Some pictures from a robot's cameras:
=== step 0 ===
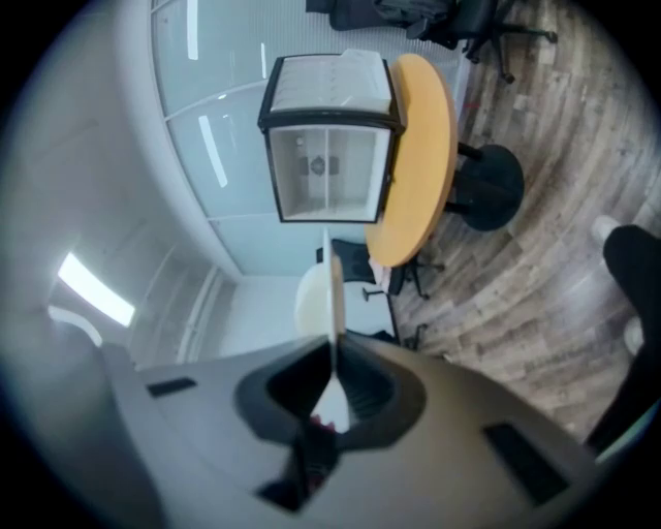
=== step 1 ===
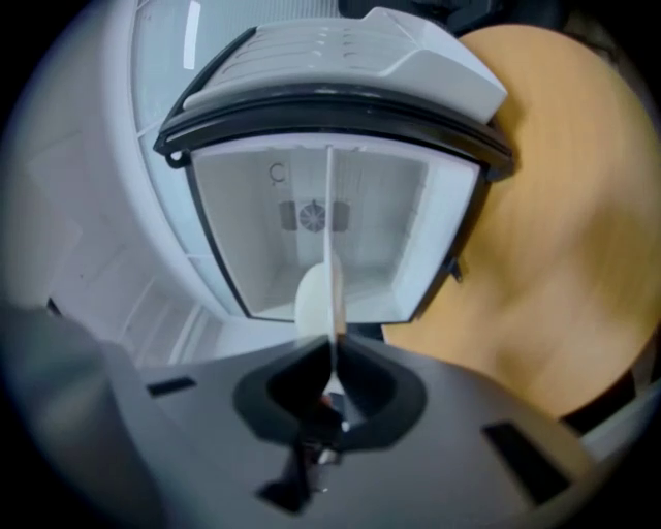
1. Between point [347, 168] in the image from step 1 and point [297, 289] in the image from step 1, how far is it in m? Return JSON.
{"result_m": 0.34}
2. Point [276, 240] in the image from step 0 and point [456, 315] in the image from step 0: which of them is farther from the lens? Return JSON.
{"result": "point [276, 240] in the image from step 0"}
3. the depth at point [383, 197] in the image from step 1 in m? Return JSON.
{"result_m": 0.37}
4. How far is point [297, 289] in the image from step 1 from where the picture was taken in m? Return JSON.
{"result_m": 0.43}
